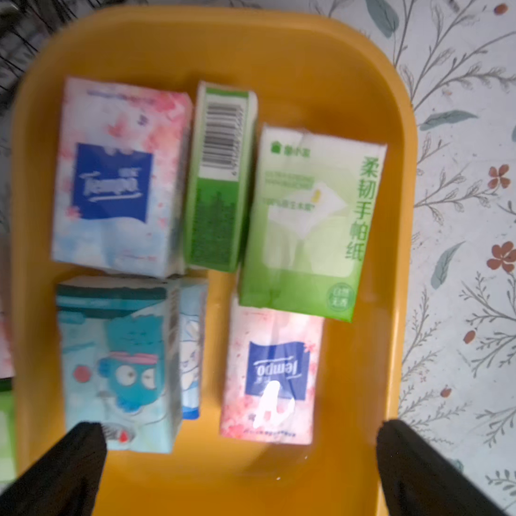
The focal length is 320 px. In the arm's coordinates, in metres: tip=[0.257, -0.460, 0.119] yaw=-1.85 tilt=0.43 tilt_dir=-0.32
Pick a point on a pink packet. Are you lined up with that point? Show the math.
Pink packet: at (274, 339)
Where the gripper would land: (232, 354)
Gap right in the image ~ 0.022 m
Gap up in the image ~ 0.007 m
Image right, in the arm's axes = (cos(yaw), sin(yaw)) = (cos(-1.85), sin(-1.85)) = (-0.276, -0.961)
Image up, in the arm's axes = (-sin(yaw), cos(yaw)) = (0.961, -0.276)
Move = gap right * image right + gap up * image up = 0.022 * (-0.276, -0.961) + 0.007 * (0.961, -0.276) = (0.001, -0.023) m
New position = tip + move = (0.257, -0.460) + (0.001, -0.023) = (0.258, -0.483) m
Length of the move = sqrt(0.001**2 + (-0.023)**2) = 0.023 m
Lined up (within 0.02 m)? 0.023 >= 0.02, so no
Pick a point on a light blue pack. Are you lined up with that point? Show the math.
Light blue pack: at (118, 315)
Where the gripper would land: (232, 354)
Gap right in the image ~ -0.049 m
Gap up in the image ~ 0.026 m
Image right, in the arm's axes = (cos(yaw), sin(yaw)) = (cos(-1.85), sin(-1.85)) = (-0.276, -0.961)
Image up, in the arm's axes = (-sin(yaw), cos(yaw)) = (0.961, -0.276)
Move = gap right * image right + gap up * image up = -0.049 * (-0.276, -0.961) + 0.026 * (0.961, -0.276) = (0.039, 0.040) m
New position = tip + move = (0.257, -0.460) + (0.039, 0.040) = (0.296, -0.420) m
Length of the move = sqrt(0.039**2 + 0.040**2) = 0.056 m
Lined up (within 0.02 m)? 0.056 >= 0.02, so no
